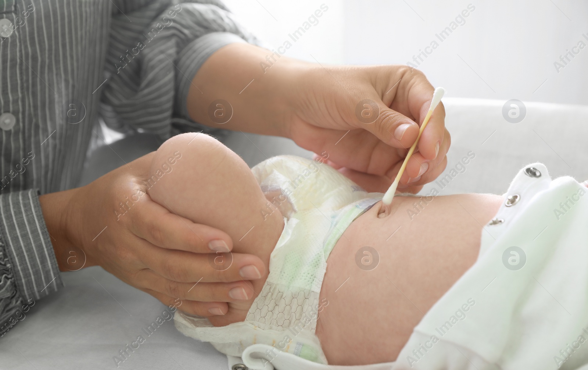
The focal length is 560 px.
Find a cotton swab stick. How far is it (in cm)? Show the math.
Pixel: (411, 150)
Endpoints: (385, 203), (441, 88)
Apparent size = sqrt((441 - 385)^2 + (203 - 88)^2) = 128 px
True size: about 7.0 cm
Depth = focal length * true size / apparent size = 560 * 7.0 / 128 = 30.6 cm
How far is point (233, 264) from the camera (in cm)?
28.6
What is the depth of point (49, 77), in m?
0.38
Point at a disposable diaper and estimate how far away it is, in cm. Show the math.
Pixel: (290, 259)
Endpoints: (239, 355), (329, 166)
Apparent size = sqrt((329 - 239)^2 + (355 - 166)^2) = 209 px
True size: about 11.3 cm
Depth = focal length * true size / apparent size = 560 * 11.3 / 209 = 30.3 cm
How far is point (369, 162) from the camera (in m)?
0.38
